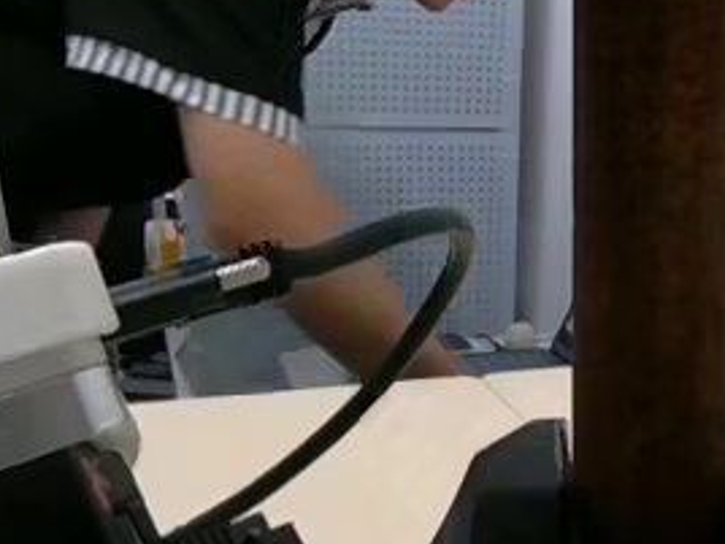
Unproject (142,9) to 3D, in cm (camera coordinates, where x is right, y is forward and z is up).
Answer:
(-15.3, 80.9, 18.6)

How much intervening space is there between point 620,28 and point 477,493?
3.4 cm

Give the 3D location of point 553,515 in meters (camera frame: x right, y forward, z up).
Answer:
(0.013, 0.073, -0.017)

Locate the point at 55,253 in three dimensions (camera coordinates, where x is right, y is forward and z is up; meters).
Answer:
(-0.044, 0.164, 0.002)

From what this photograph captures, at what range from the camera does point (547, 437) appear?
0.09 metres

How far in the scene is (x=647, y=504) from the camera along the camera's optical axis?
0.244 feet

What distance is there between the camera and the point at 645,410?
2.90 inches

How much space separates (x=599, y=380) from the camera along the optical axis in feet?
0.25

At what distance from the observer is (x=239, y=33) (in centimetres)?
82.9

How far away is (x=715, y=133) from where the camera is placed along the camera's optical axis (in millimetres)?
72

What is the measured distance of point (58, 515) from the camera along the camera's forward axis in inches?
7.37

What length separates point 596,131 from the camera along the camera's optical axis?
0.07 metres

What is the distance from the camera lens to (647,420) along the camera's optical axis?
74 millimetres
